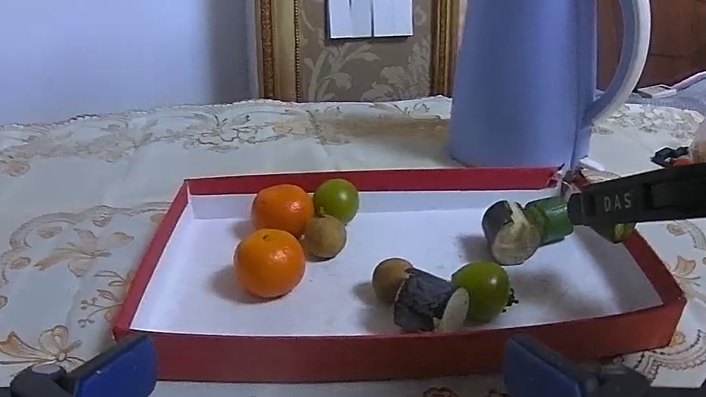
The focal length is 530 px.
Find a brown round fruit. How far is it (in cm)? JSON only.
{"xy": [390, 271], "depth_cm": 30.4}
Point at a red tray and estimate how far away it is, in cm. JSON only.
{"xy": [593, 297], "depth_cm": 30.8}
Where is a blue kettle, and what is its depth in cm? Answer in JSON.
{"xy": [527, 103], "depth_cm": 45.2}
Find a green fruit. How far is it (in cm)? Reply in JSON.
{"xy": [484, 281], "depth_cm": 28.2}
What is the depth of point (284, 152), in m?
0.54
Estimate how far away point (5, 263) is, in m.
0.35
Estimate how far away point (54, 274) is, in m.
0.34
